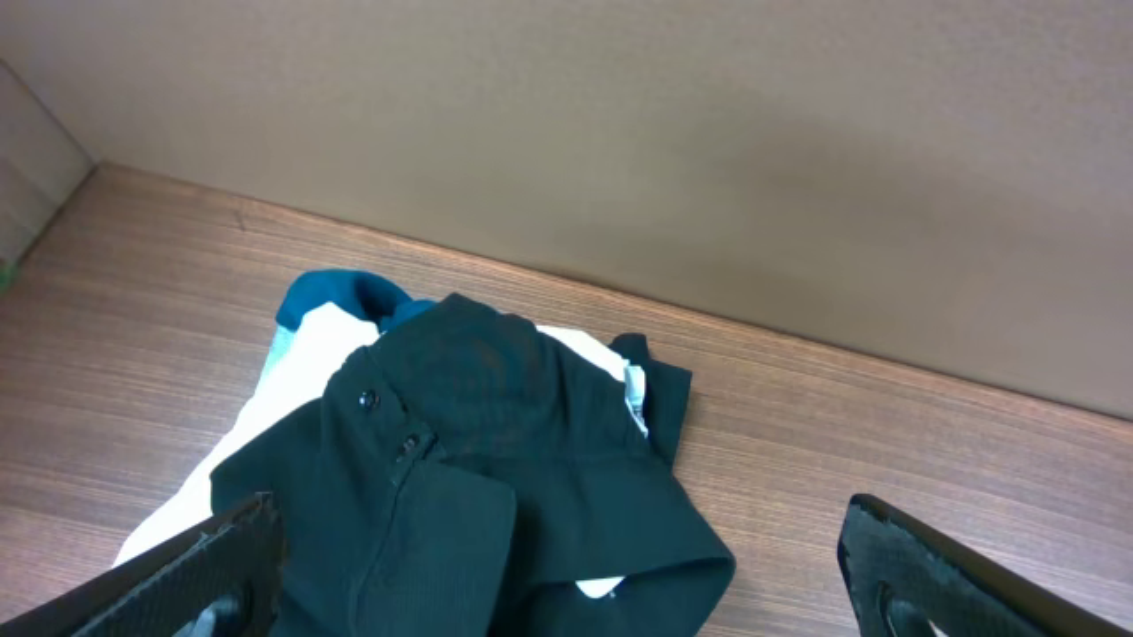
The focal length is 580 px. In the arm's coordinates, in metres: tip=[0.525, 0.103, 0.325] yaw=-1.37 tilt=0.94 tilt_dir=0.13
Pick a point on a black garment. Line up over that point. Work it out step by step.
Black garment: pixel (473, 485)
Going straight down, the gripper lands at: (522, 581)
Offset right in the picture ≈ -0.024 m
Offset up in the picture ≈ 0.038 m
Picture right, in the arm's axes = (cos(yaw), sin(yaw)) = (cos(-1.37), sin(-1.37)) = (0.199, -0.980)
Picture up, in the arm's axes = (-sin(yaw), cos(yaw)) = (0.980, 0.199)
Move = offset right × picture right + offset up × picture up = -0.024 × (0.199, -0.980) + 0.038 × (0.980, 0.199) = (0.032, 0.031) m
Target = tip + move = (0.525, 0.103) + (0.032, 0.031) = (0.557, 0.134) m
Length of the move = √(0.032² + 0.031²) = 0.045 m
Lined up to begin with (within 0.02 m)? 0.045 ≥ 0.02, so no
